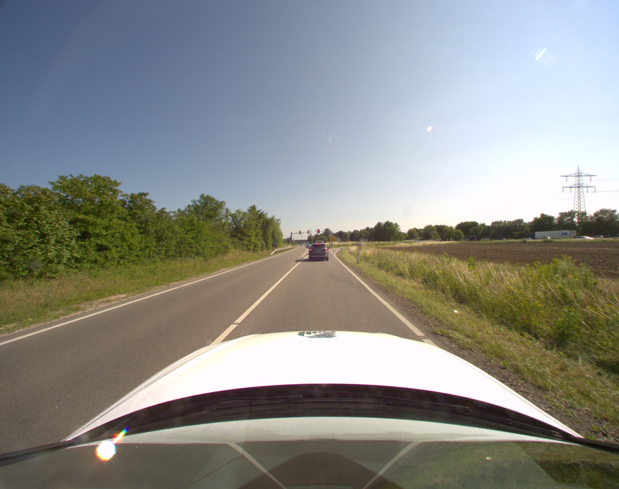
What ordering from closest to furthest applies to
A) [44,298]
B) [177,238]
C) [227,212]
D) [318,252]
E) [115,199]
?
[44,298] → [115,199] → [177,238] → [318,252] → [227,212]

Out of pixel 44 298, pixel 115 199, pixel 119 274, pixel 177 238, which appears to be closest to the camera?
pixel 44 298

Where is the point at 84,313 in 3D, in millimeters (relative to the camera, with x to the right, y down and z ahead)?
(-5298, 1610, 5352)

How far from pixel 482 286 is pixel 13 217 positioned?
13980mm

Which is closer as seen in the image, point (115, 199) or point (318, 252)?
point (115, 199)

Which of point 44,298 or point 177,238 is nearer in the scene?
point 44,298

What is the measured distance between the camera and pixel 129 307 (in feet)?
19.0

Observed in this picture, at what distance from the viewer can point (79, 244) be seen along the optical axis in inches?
360

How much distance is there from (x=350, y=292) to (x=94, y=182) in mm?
12209

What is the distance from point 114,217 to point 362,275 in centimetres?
1215

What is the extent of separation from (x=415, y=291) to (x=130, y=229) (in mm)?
13760

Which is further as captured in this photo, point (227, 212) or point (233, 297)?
point (227, 212)

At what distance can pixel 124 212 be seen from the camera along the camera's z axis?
12260 mm

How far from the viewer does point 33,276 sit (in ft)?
24.4

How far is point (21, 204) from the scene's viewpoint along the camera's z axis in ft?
24.8

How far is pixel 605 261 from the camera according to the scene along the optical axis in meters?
10.6

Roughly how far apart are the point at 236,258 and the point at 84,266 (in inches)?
456

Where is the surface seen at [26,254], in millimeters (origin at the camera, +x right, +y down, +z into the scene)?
(-9110, 359, 7336)

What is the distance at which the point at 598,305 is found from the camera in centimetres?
420

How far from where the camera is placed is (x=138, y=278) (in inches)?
415

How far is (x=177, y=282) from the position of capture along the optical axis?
9.96 metres

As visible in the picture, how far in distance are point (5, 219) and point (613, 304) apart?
15513 mm

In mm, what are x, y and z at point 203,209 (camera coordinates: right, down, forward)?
(-13564, -4092, 28475)
